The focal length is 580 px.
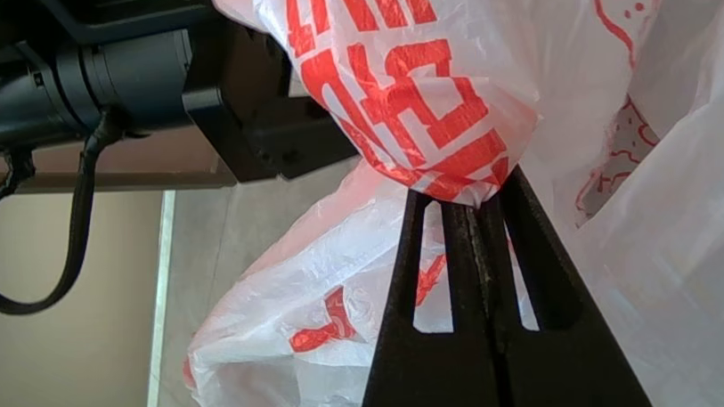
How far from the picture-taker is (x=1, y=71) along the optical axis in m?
0.24

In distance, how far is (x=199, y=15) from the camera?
218 millimetres

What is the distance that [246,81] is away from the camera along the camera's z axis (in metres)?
0.22

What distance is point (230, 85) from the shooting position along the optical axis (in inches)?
8.19

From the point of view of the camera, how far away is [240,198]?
95.2 centimetres

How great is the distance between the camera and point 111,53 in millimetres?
226

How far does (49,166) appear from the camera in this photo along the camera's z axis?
0.77m

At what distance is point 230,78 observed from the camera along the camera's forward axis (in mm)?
209

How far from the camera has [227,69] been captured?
0.21m
